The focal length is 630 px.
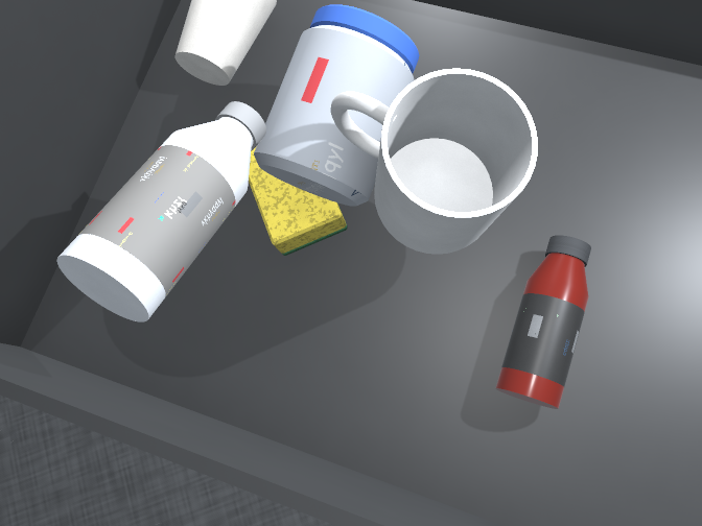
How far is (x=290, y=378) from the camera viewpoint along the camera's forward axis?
479 millimetres

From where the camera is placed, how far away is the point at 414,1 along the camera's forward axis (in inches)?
21.50

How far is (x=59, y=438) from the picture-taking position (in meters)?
0.497

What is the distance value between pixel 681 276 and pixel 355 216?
0.820 ft

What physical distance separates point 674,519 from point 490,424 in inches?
5.33

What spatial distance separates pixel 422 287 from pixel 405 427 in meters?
0.105

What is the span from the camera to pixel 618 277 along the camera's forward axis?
0.461 meters

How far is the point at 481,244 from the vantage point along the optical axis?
0.483 m

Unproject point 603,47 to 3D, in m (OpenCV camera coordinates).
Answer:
(0.208, -0.178, 0.509)

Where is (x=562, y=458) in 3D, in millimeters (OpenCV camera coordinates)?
(149, 138, 435)

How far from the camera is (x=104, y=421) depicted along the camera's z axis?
1.045 ft

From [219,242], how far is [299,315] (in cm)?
9.1

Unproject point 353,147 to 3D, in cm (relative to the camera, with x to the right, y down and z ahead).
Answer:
(0.2, -7.3, 40.0)

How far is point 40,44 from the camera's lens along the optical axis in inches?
17.55

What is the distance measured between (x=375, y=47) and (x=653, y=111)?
0.797 ft

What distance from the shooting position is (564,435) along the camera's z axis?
43.9 centimetres

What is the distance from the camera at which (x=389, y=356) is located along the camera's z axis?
0.472 meters
